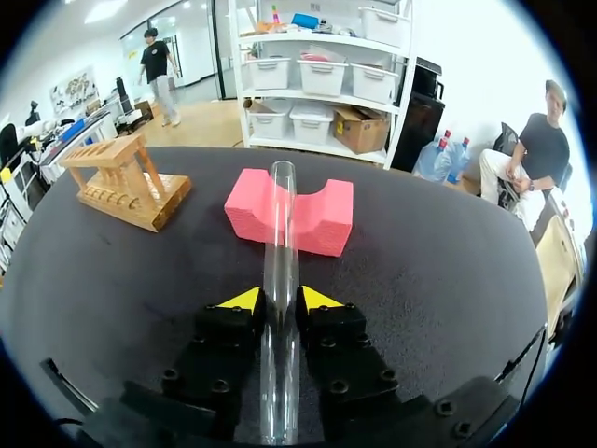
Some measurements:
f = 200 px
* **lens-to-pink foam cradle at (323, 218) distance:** 5 inches
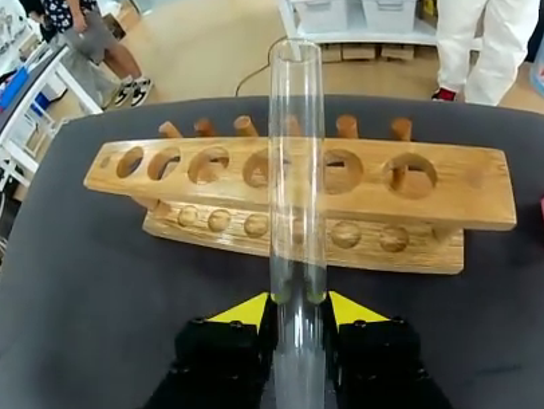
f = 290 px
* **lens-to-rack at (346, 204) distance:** 4 inches
